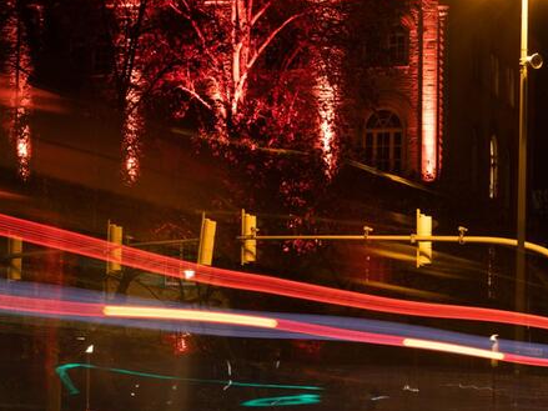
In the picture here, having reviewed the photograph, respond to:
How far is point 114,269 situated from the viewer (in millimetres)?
29480

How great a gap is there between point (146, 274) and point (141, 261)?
695 cm

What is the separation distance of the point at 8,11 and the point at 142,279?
9.69 meters

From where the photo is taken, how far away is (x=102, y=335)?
45.0 metres

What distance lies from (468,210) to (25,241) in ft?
64.5

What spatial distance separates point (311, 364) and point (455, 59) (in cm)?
1817

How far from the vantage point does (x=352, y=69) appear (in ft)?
133

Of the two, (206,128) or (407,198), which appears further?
(407,198)

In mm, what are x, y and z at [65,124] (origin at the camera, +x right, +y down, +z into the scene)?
(-5893, -2294, 41481)

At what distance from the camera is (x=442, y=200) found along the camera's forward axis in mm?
53203

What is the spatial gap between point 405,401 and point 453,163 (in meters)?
14.8

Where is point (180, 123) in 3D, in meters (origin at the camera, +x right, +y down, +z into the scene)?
(-2.57, -2.27, 40.46)

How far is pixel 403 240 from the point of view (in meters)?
27.1

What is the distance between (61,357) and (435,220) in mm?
14069

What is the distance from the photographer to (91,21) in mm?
40721

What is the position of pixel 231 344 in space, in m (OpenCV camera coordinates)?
(-1.15, 3.76, 40.05)

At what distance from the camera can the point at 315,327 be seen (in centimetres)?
4086

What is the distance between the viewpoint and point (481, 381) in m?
51.8

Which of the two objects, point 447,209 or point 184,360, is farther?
point 447,209

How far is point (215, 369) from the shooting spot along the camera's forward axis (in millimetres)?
43046

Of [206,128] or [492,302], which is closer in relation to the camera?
[206,128]
